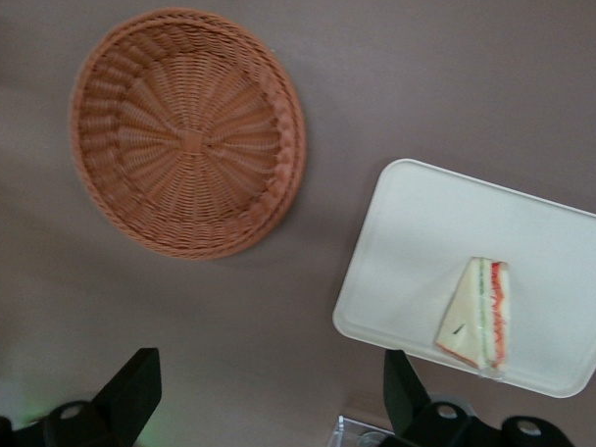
**In the actual world, the spot at pixel (308,411) is how far from the spot at pixel (185,205) in cm?**
37.2 cm

**In the actual world, the spot at pixel (308,365) is how far from the spot at pixel (399,299) in cm?**
17.3 cm

**In the actual world, the spot at pixel (294,226) is how far from the spot at pixel (383,20) in cm?**
27.9 cm

**What's the distance from my viewpoint to the spot at pixel (399,299) in cm?**
Maybe 53.7 cm.

**Check whether the distance from the camera to the spot at pixel (185,205) is below 83 cm. (yes/no)**
yes

**closer to camera: the spot at pixel (383,20) or the spot at pixel (308,365)?**
Going with the spot at pixel (383,20).

**please estimate depth for the spot at pixel (45,264)
[cm]**
About 57.9 cm from the camera.

**How far off is the spot at pixel (308,411) from whoever took this picture in cm?**
Approximately 59.6 cm.

